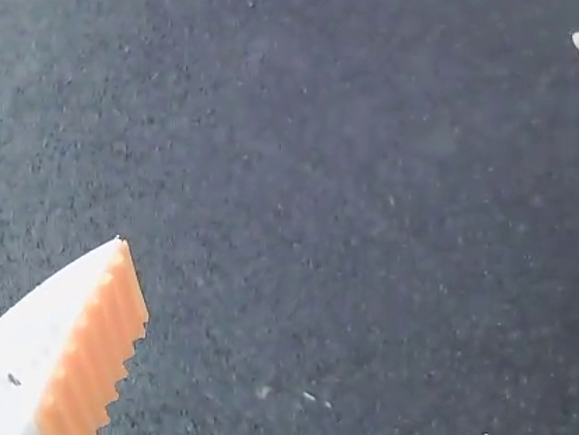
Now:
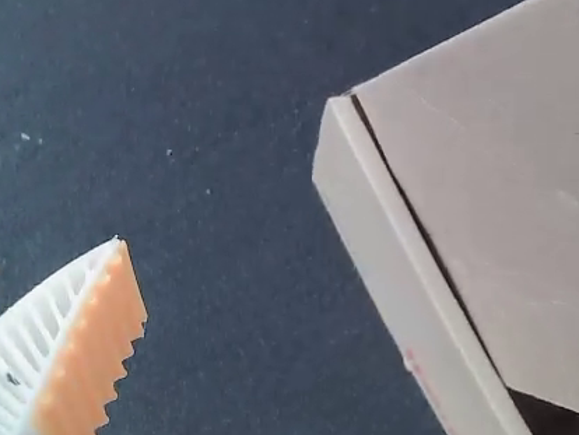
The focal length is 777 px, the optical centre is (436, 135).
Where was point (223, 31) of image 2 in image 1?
[557, 305]
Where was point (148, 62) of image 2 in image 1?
[469, 332]
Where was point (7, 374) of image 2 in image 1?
on the gripper
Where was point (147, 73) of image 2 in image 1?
[466, 346]
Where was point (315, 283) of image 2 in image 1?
out of view
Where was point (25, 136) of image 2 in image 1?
[310, 395]
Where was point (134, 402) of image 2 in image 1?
out of view
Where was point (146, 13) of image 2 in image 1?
[467, 271]
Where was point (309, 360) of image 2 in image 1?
out of view
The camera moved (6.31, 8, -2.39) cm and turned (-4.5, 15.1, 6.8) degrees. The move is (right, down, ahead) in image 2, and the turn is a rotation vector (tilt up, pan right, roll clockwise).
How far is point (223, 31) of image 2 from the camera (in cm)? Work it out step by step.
Same point in image 1: (557, 305)
Lens distortion: too large to triangulate
Depth ≈ 29.9 cm
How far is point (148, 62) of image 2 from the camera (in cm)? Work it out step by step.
Same point in image 1: (469, 332)
Lens distortion: too large to triangulate
Depth ≈ 28.8 cm
